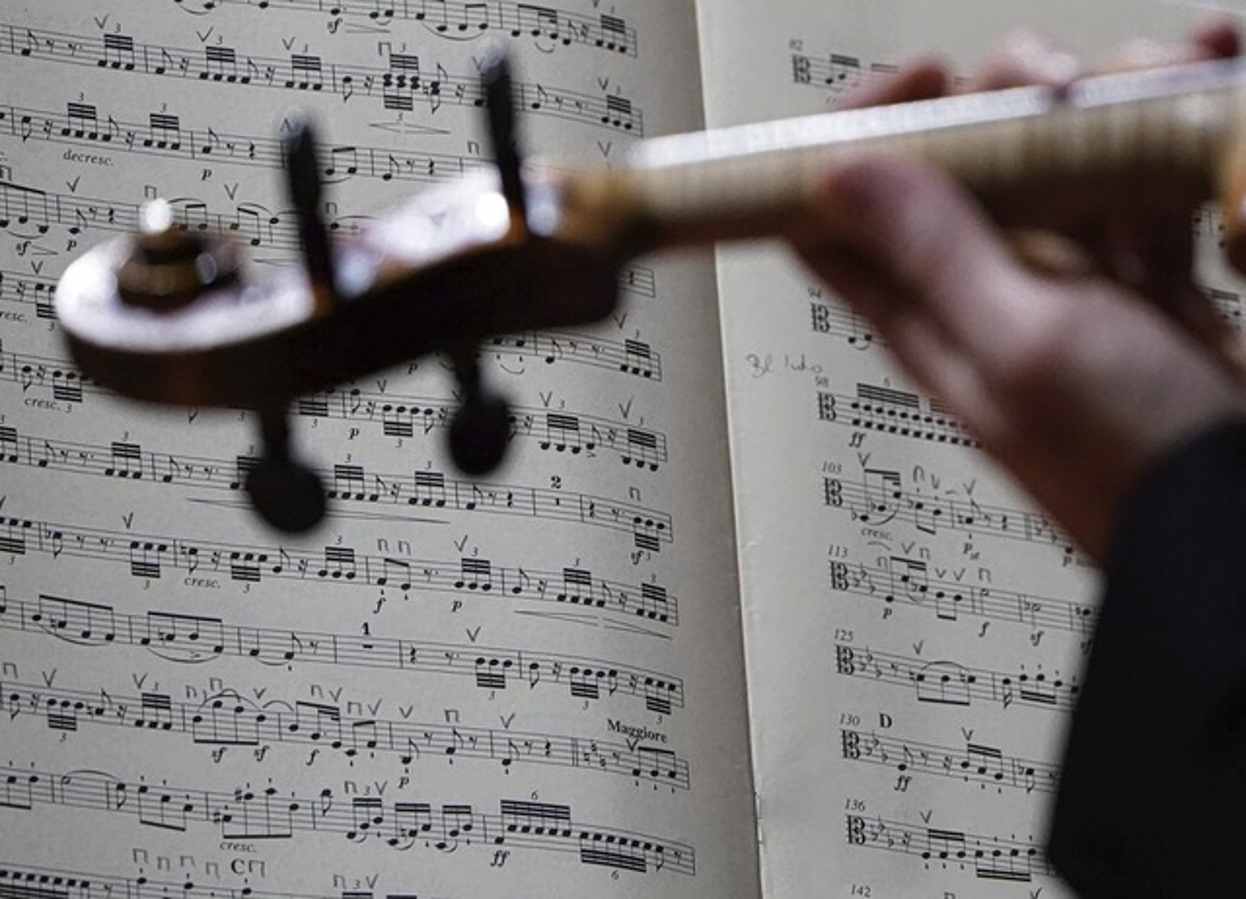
> Next: overall length of the violin scroll at pixel <333, 308>. (Unit: cm) Tell me briefly.
11.1cm or so.
> From this vantage point, how far off is the violin peg at pixel <310, 211> in cm? Tell me briefly.
It's about 73.3cm away.
> What's the range from the camera to the violin scroll at pixel <333, 308> in cm? Tell me briefly.
The depth is 74.9cm.
